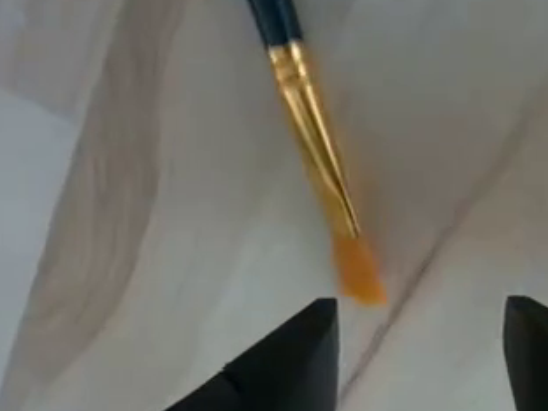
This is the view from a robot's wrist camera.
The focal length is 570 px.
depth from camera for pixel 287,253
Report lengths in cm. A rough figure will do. Around 13 centimetres
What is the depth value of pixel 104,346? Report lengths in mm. Around 152 millimetres
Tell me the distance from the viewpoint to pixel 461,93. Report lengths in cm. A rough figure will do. Around 11 centimetres
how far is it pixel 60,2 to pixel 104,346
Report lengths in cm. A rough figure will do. Around 8 centimetres
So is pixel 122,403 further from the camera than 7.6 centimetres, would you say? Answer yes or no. Yes
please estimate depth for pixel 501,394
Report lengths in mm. Around 129 millimetres
